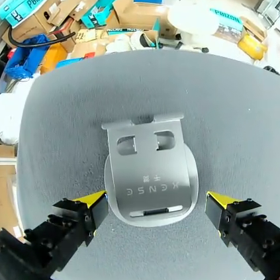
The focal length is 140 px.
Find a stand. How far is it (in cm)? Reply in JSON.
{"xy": [150, 167], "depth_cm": 10.3}
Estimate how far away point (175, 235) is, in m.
0.115
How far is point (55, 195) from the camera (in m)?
0.111
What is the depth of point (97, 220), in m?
0.078
